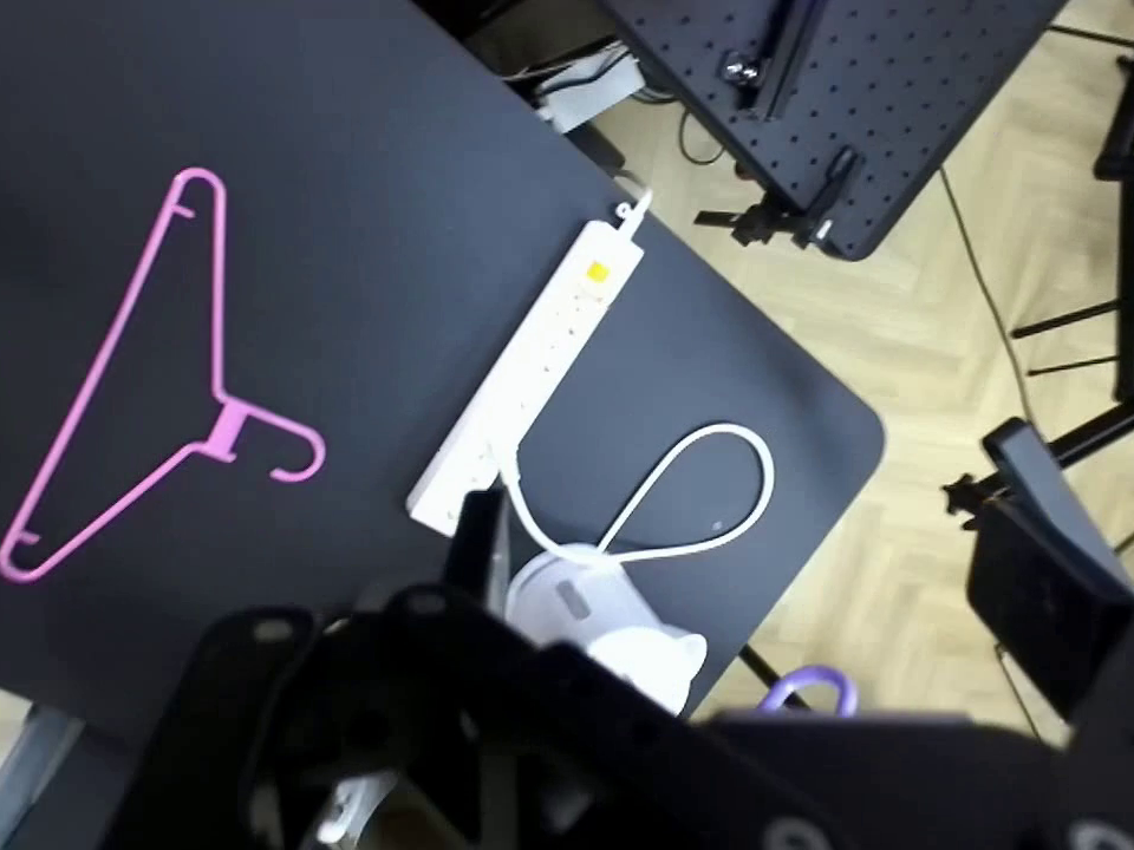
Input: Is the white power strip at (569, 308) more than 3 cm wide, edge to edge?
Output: yes
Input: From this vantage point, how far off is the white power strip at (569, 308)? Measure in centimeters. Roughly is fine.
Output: 80 cm
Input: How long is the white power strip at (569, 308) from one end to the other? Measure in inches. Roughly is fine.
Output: 14 in
